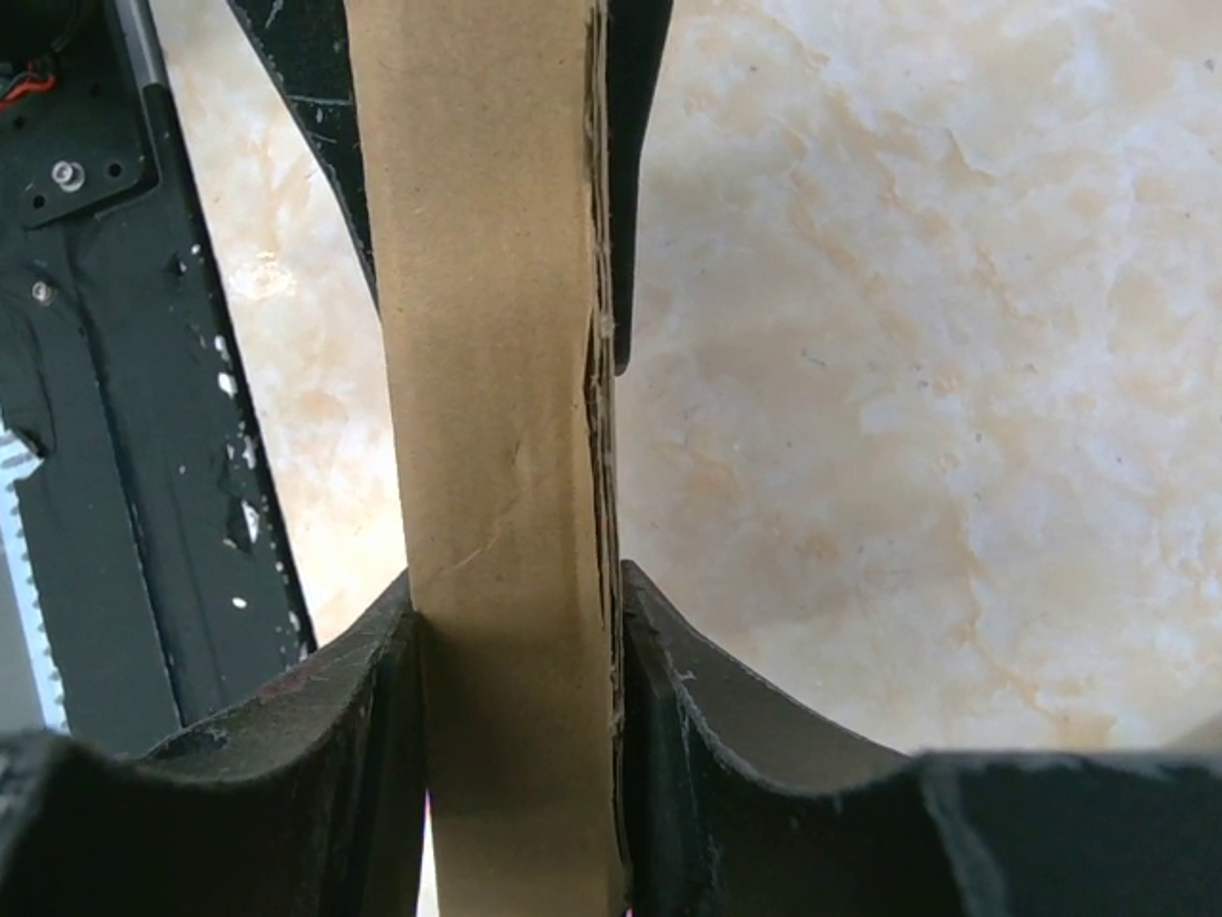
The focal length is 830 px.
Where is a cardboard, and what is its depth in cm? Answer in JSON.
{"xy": [478, 71], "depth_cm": 9.7}
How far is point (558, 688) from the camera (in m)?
0.115
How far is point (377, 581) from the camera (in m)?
0.348
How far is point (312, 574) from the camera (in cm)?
35.3
